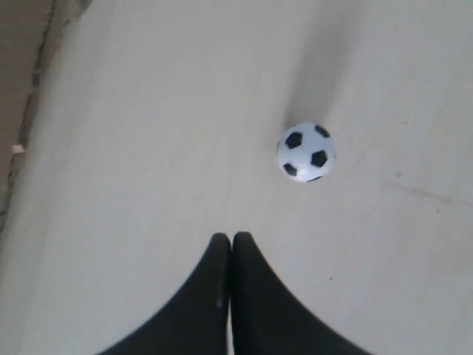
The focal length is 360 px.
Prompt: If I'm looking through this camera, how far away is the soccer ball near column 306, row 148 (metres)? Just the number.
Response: 0.208

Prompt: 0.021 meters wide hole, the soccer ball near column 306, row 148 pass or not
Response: no

